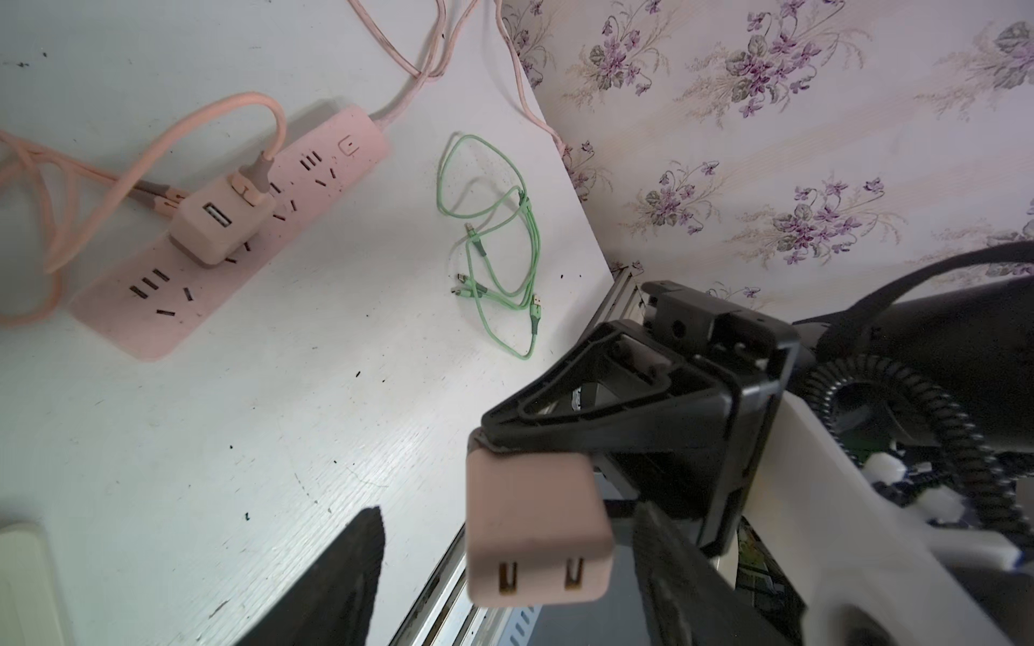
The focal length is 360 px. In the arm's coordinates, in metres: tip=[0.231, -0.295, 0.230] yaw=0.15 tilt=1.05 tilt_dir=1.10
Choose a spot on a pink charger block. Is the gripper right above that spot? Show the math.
Pink charger block: at (536, 532)
Where the gripper would land: (474, 516)
Gap right in the image ≈ 0.011 m
Gap up in the image ≈ -0.004 m
Image right, in the arm's axes = (cos(yaw), sin(yaw)) = (cos(0.15), sin(0.15)) = (0.989, 0.149)
Image up, in the arm's axes = (-sin(yaw), cos(yaw)) = (-0.149, 0.989)
Move = gap right · image right + gap up · image up = 0.011 · (0.989, 0.149) + (-0.004) · (-0.149, 0.989) = (0.011, -0.002) m
New position = tip + move = (0.231, -0.295) + (0.011, -0.002) = (0.242, -0.297) m
Length of the move = √(0.011² + (-0.002)²) = 0.011 m
Lined up (within 0.02 m)? 0.011 < 0.02, so yes
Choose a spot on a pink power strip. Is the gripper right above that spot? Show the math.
Pink power strip: at (141, 320)
Where the gripper would land: (474, 516)
Gap right in the image ≈ -0.081 m
Gap up in the image ≈ 0.077 m
Image right, in the arm's axes = (cos(yaw), sin(yaw)) = (cos(0.15), sin(0.15)) = (0.989, 0.149)
Image up, in the arm's axes = (-sin(yaw), cos(yaw)) = (-0.149, 0.989)
Move = gap right · image right + gap up · image up = -0.081 · (0.989, 0.149) + 0.077 · (-0.149, 0.989) = (-0.092, 0.064) m
New position = tip + move = (0.231, -0.295) + (-0.092, 0.064) = (0.139, -0.231) m
Length of the move = √((-0.092)² + 0.064²) = 0.112 m
Lined up (within 0.02 m)? 0.112 ≥ 0.02, so no
